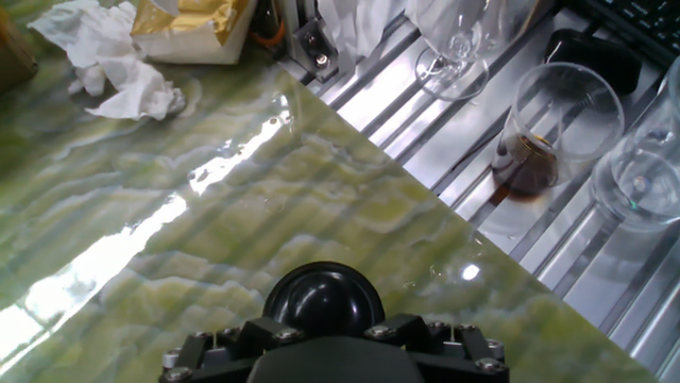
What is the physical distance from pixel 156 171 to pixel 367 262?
193 millimetres

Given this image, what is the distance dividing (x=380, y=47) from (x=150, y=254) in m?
0.279

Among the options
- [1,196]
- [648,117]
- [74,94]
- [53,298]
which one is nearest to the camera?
[648,117]

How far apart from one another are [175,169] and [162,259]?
0.078m

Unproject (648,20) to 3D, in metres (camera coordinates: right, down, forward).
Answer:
(0.283, -0.154, 0.445)

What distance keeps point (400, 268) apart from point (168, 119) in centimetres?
24.1

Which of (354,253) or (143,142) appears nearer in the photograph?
(354,253)

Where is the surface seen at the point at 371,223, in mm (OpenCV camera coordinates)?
(23, 30, 387)

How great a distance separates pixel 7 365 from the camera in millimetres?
345

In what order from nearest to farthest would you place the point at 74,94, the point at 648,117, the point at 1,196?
the point at 648,117, the point at 1,196, the point at 74,94

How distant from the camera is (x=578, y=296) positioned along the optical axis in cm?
36.4

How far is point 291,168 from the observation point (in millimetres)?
408

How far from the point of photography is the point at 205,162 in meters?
0.411

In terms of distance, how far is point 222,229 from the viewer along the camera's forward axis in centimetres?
38.6

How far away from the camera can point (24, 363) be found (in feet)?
1.133

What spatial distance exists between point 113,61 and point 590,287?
0.433m

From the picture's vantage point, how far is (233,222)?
388 mm

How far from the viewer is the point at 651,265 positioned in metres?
0.374

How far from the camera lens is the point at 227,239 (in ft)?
1.254

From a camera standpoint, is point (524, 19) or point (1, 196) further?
point (1, 196)

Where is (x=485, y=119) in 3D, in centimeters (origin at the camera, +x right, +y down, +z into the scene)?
(12.7, -6.0, 42.9)

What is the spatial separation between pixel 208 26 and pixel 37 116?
0.181 m
